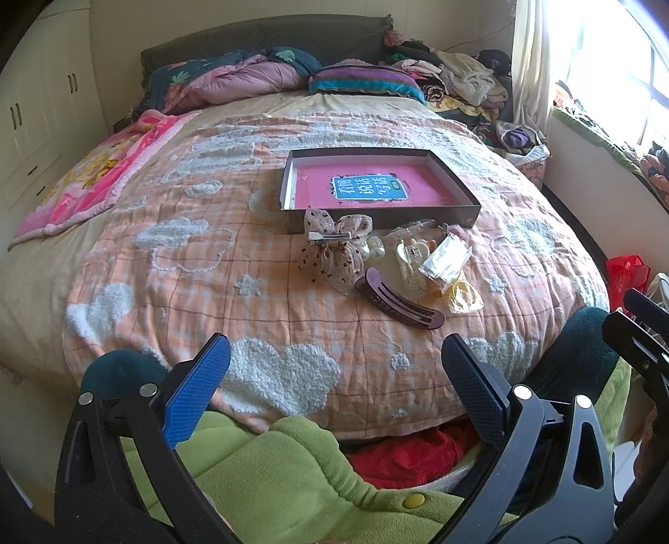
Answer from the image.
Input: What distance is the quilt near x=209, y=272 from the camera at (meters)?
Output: about 0.306 m
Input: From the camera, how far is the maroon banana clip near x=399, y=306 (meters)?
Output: about 0.280 m
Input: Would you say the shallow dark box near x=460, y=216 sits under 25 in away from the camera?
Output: yes
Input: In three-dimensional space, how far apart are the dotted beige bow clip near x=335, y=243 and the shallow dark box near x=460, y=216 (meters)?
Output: about 0.211 m
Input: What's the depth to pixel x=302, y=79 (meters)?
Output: about 1.159 m
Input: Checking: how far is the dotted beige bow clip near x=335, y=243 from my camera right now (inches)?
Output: about 11.1 in
